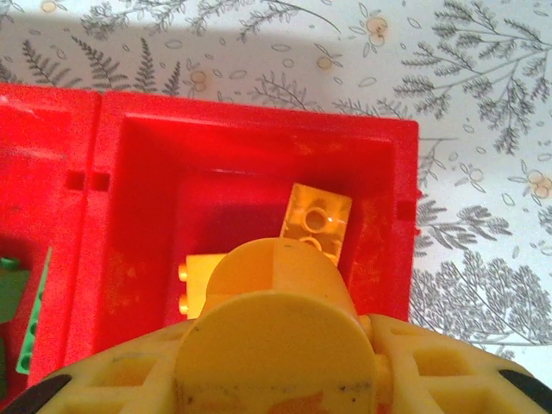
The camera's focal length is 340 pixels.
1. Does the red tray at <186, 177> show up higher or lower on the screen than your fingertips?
higher
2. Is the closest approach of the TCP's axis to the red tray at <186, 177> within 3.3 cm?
no
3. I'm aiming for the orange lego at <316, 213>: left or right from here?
right
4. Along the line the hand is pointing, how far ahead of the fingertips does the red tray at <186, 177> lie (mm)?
116 mm
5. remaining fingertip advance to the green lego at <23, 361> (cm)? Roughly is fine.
5 cm
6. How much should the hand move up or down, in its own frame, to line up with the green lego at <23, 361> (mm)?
down 68 mm
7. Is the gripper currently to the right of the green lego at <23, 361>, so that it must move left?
yes
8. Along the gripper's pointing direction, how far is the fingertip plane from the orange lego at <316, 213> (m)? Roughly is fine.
0.09 m
